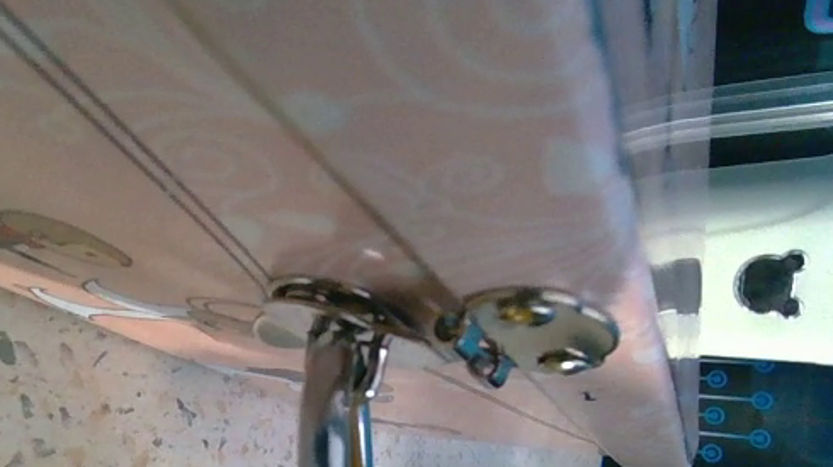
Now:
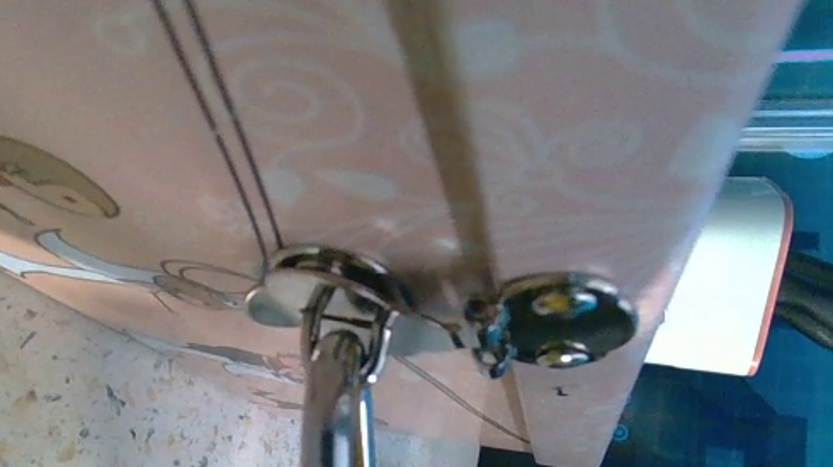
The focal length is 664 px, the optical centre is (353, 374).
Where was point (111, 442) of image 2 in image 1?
[184, 451]
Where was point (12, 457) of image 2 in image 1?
[90, 463]
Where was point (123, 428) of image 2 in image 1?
[195, 438]
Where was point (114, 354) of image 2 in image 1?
[183, 369]
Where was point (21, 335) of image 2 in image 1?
[93, 355]
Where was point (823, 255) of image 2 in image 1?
out of view
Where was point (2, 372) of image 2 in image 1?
[77, 388]
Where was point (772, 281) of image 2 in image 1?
out of view
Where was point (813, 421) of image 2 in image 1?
out of view
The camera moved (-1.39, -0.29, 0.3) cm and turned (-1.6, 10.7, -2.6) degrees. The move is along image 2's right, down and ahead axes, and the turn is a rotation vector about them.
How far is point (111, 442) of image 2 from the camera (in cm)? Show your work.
Same point in image 1: (184, 451)
Lens distortion: small
With the camera's turn undone = (184, 451) rotated by (1.6, -10.7, 2.6) degrees = (41, 426)
Shift in x = 41 - 111 = -70 px
Pixels from centre = 41 - 353 = -312 px
Depth = (focal length × move right - pixels from centre × move ahead) / shift = (664 × (-1.39) - (-312) × 0.3) / (-70) = (-922.96 - (-93.6)) / (-70) = -829.36 / (-70) = 11.8 cm
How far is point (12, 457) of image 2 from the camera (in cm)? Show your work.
Same point in image 1: (90, 463)
Lens distortion: small
With the camera's turn undone = (90, 463) rotated by (1.6, -10.7, 2.6) degrees = (-70, 436)
Shift in x = -70 - 12 = -82 px
Pixels from centre = -70 - 353 = -423 px
Depth = (focal length × move right - pixels from centre × move ahead) / shift = (664 × (-1.39) - (-423) × 0.3) / (-82) = (-922.96 - (-126.9)) / (-82) = -796.06 / (-82) = 9.7 cm
